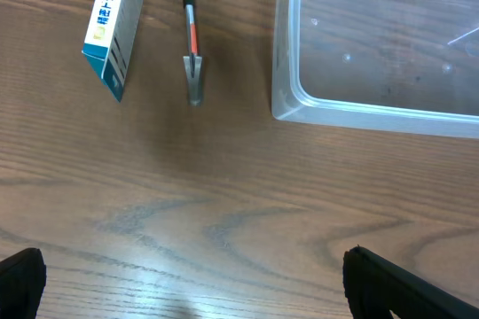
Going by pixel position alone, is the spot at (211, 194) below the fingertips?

no

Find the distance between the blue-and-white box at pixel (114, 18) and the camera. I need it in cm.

23.9

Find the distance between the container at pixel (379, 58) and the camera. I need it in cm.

33.0

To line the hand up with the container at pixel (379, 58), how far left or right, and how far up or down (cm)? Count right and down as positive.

(20.4, -3.2)

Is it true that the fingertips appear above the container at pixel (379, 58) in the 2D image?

no

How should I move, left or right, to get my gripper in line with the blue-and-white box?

left

